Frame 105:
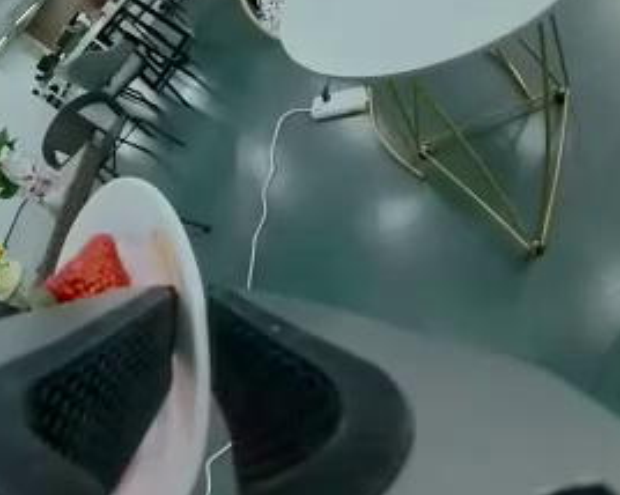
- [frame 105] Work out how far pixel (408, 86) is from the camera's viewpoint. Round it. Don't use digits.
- one hundred sixteen centimetres
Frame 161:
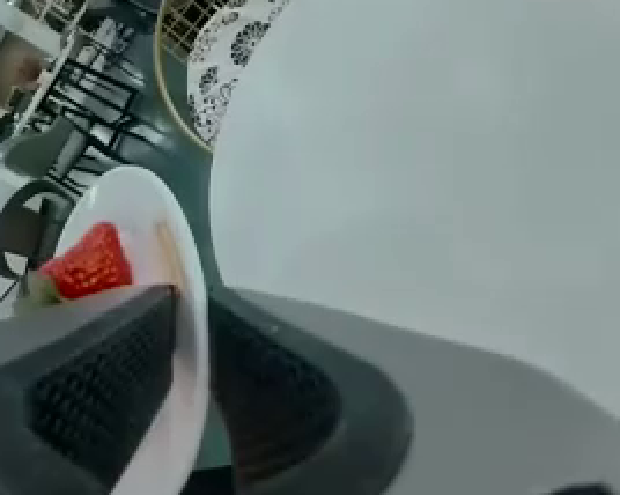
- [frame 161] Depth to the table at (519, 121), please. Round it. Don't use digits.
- twenty-two centimetres
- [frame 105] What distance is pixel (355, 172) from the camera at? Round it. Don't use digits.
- one hundred eighteen centimetres
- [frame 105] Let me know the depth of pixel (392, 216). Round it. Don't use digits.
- one hundred six centimetres
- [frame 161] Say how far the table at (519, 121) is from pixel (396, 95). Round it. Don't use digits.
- ten centimetres
